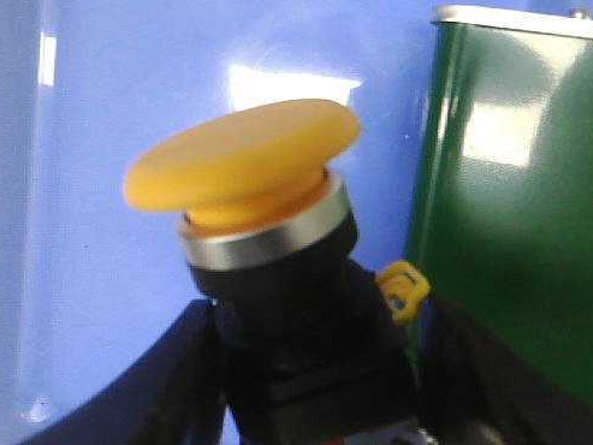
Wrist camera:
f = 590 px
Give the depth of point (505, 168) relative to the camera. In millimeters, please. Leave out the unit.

197

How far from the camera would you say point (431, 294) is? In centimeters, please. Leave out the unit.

12.9

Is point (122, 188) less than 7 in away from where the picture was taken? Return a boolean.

False

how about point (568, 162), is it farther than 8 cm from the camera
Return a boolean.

True

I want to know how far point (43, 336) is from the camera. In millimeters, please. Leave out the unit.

311

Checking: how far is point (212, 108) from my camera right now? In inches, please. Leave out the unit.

11.0

